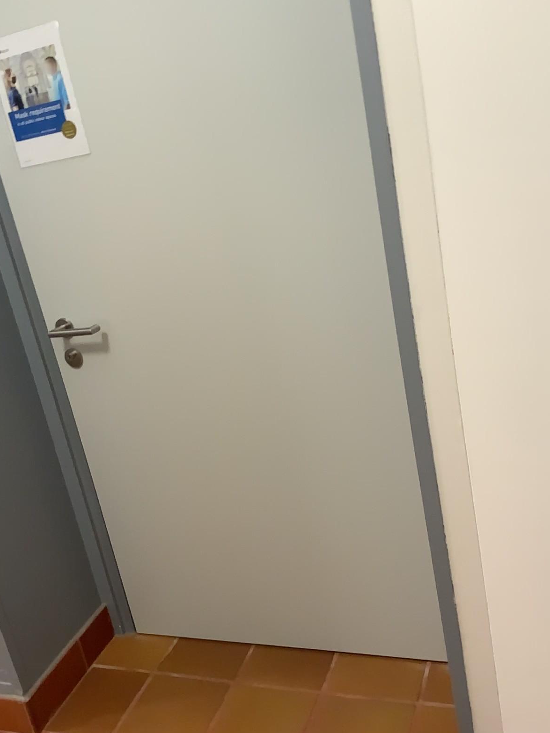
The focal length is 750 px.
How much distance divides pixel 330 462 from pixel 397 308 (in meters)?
0.72

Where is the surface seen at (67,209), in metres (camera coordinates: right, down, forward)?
(-0.52, -0.39, 1.86)

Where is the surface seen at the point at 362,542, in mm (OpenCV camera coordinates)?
(222, 450, 1918)

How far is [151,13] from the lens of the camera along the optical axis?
5.26ft

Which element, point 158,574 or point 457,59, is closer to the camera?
point 457,59

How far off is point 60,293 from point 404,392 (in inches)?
41.1

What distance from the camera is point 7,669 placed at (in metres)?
1.97

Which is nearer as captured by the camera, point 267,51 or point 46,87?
point 267,51

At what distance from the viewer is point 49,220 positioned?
6.21 ft

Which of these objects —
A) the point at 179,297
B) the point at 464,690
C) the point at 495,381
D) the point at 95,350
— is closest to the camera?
the point at 495,381

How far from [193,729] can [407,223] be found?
1.42 m

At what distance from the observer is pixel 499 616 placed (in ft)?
4.61

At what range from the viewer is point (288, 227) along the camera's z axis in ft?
5.52

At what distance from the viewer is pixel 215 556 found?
83.2 inches

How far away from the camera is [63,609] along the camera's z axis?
2.16 metres

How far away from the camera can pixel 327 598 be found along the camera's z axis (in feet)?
6.64

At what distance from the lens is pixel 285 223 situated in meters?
1.68

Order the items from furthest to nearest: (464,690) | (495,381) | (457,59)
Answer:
(464,690), (495,381), (457,59)

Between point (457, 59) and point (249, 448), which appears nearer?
point (457, 59)

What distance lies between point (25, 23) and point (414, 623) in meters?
1.76

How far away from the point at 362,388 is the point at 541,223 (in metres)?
0.71

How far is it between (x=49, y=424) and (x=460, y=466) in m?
1.25

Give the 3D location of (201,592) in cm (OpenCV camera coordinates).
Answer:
(-22, 66, 218)
